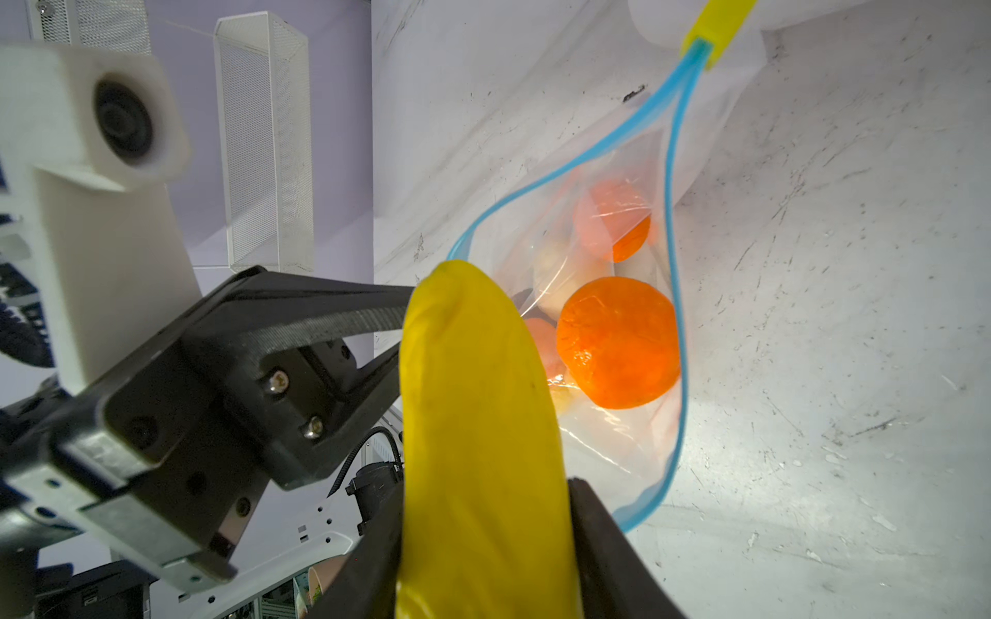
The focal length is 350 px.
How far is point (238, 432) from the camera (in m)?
0.118
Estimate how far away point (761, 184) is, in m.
0.235
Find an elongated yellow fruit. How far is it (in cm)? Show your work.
Location: (478, 418)
Edge pixels: (402, 439), (560, 439)
Apparent size = 560 - 402 = 158 px
Physical size ~ 3.3 cm
Distance = focal length * physical size / apparent size = 350 * 3.3 / 158 = 7.3 cm
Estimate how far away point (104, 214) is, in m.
0.098
